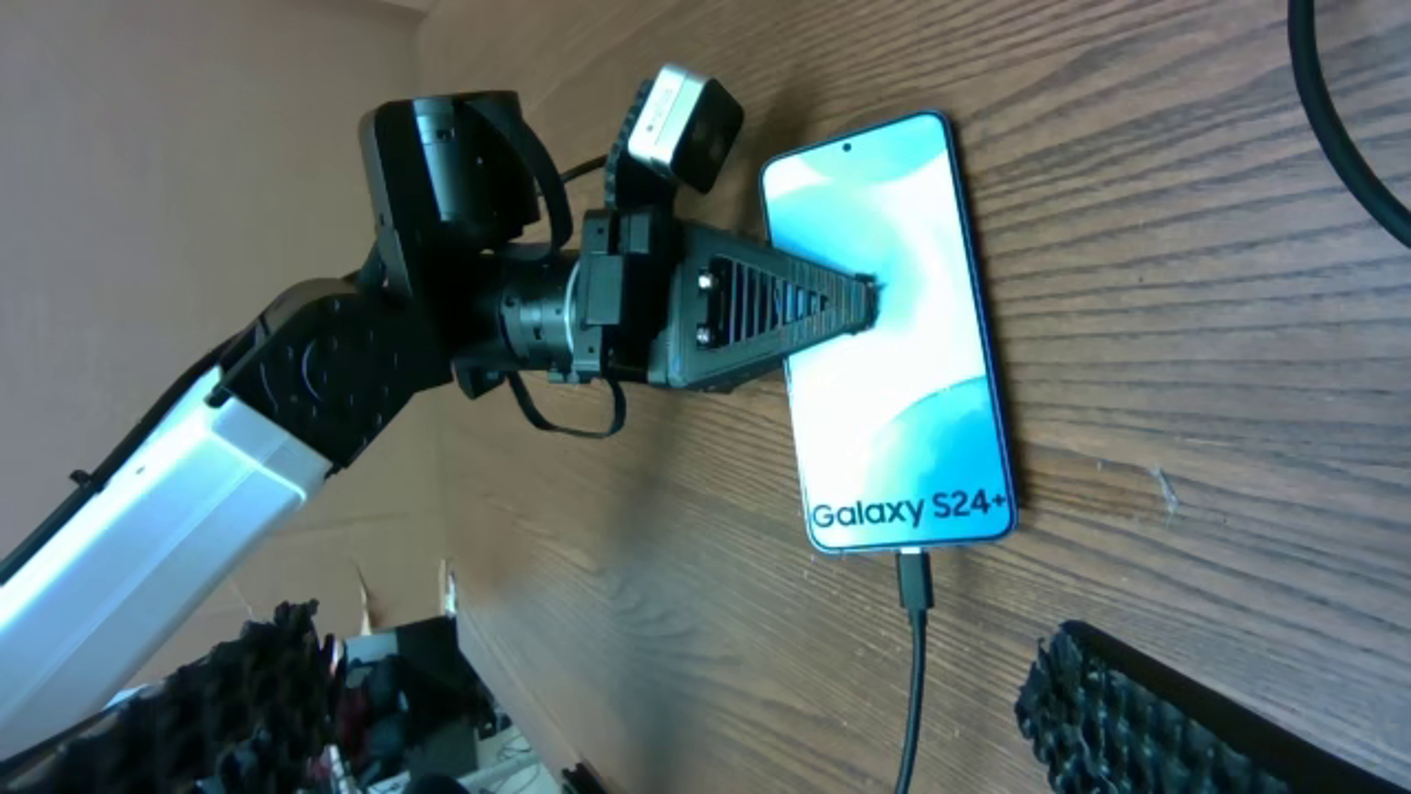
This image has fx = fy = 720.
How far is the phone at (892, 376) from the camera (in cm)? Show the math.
Physical size ≈ 16.1 cm
Endpoints: (859, 132), (915, 545)
Apparent size = √((915 − 859)² + (545 − 132)²) = 417 px
Depth = focal length × physical size ÷ apparent size = 720 × 16.1 ÷ 417 = 27.8 cm
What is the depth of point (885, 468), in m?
0.275
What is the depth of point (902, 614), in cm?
30.9
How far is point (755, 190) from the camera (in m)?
0.366
